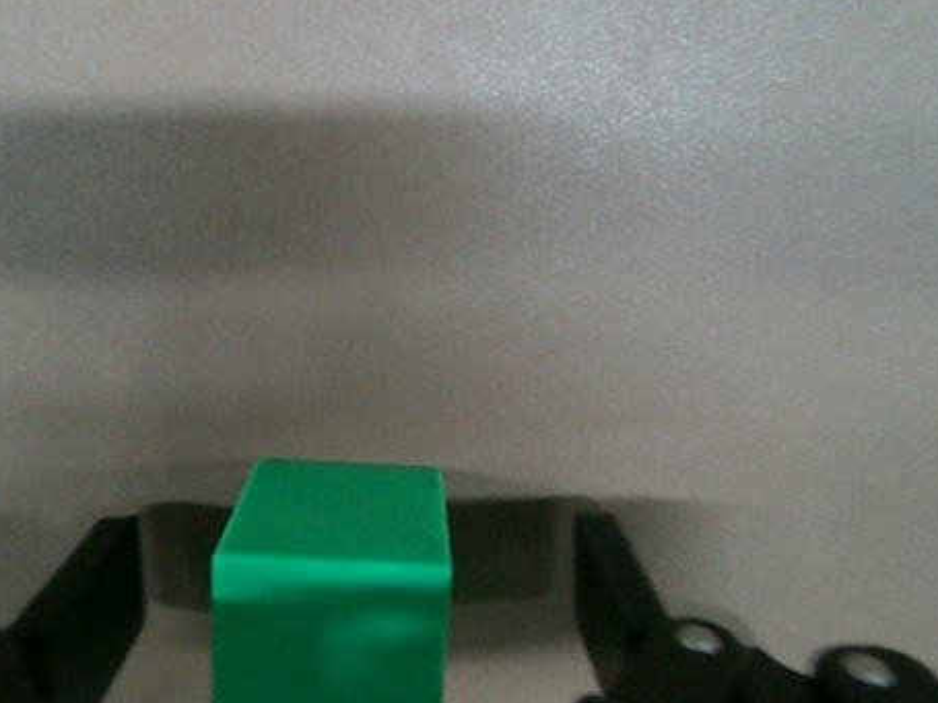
how far the green cube from gripper fingers
Give it in metres. Digits only. Answer: 0.051
